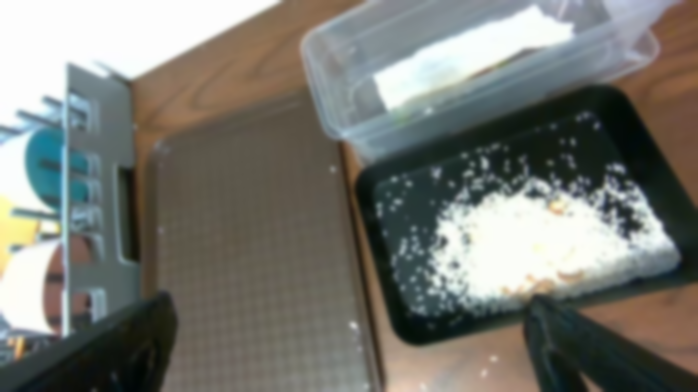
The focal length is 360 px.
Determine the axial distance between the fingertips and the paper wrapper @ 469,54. Something like 357 millimetres.
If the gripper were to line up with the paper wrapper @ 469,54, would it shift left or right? Confirmed: right.
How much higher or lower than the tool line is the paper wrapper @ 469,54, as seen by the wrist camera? Offset is 50 millimetres up.
